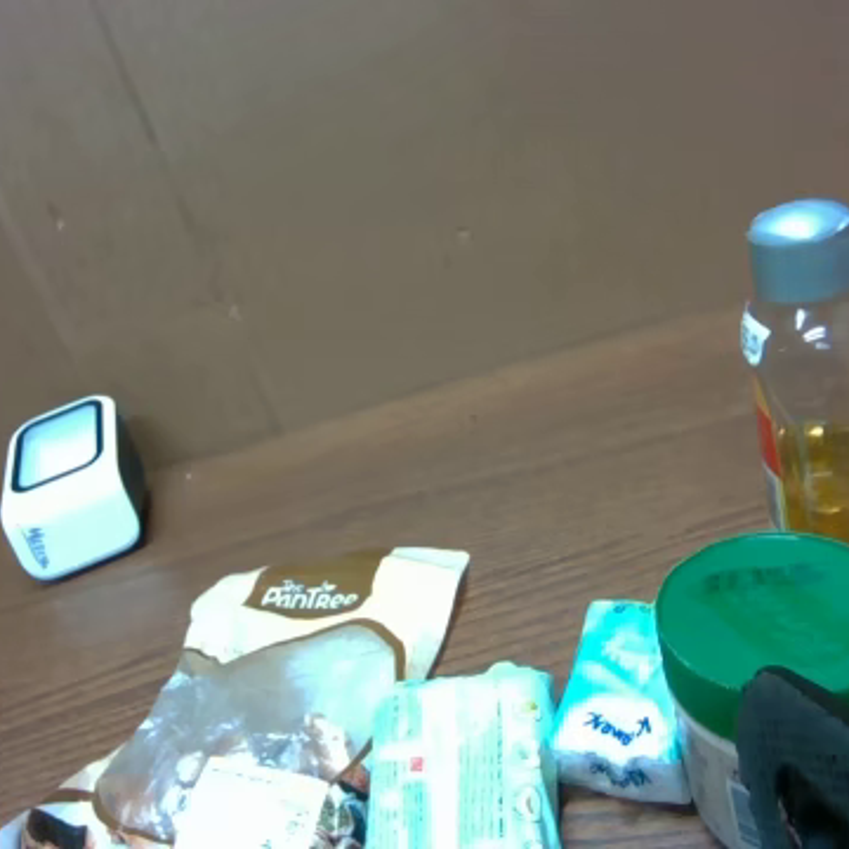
- left shift needed to align gripper with the snack packet @ column 314, row 633?
- Yes.
- The small packet @ column 619, row 727, left of the hand or right of it?
- Right.
- From the hand camera, give the small packet @ column 619, row 727's vertical offset from the gripper centerline. I need it in metres.
- 0.133 m down.
